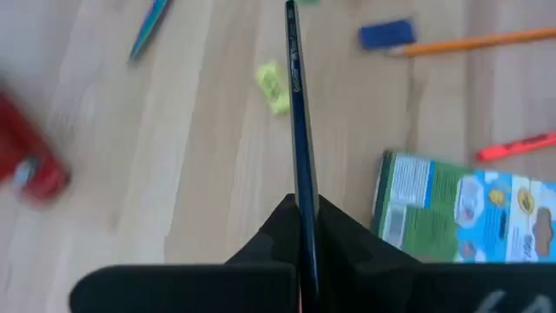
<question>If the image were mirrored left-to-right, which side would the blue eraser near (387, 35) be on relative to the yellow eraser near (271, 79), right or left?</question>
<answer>left</answer>
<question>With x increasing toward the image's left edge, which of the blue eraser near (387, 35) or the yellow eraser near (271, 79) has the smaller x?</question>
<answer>the blue eraser</answer>
